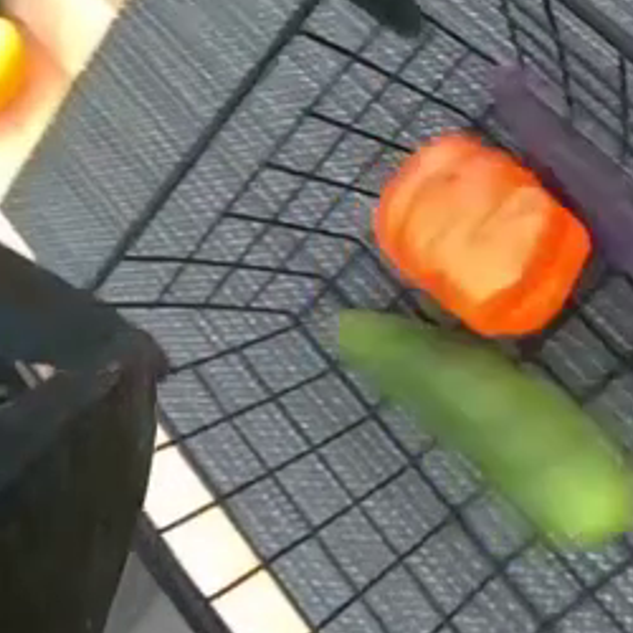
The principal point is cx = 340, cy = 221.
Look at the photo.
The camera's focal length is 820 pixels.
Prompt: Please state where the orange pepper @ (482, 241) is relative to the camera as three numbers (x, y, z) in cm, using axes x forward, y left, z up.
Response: (29.1, -5.3, -0.7)

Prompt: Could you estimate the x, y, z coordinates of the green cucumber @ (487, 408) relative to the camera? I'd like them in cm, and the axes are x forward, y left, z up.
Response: (27.4, -5.2, -6.2)

